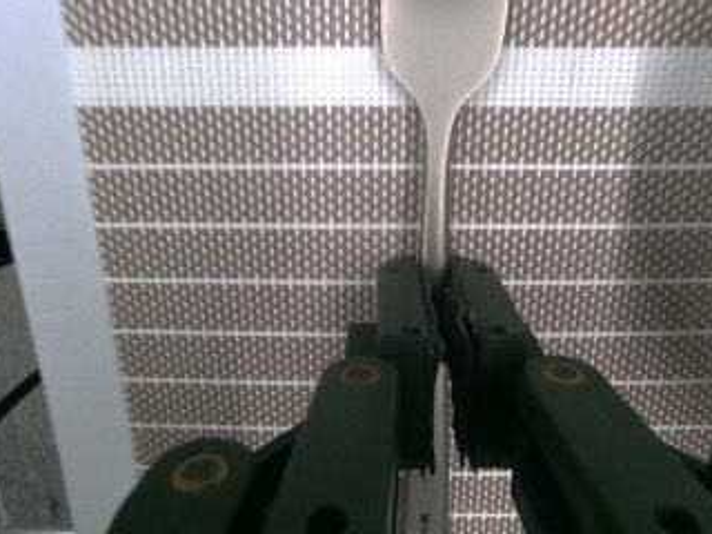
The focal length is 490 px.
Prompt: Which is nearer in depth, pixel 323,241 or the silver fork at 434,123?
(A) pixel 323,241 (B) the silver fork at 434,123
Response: B

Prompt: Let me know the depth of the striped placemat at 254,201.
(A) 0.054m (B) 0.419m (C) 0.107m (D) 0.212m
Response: C

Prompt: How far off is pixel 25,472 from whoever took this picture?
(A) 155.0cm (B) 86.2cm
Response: B

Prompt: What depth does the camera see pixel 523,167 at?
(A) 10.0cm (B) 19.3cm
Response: A

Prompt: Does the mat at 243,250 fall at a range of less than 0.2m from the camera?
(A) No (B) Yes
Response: B

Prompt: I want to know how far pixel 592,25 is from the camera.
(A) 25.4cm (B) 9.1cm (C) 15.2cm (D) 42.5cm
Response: B

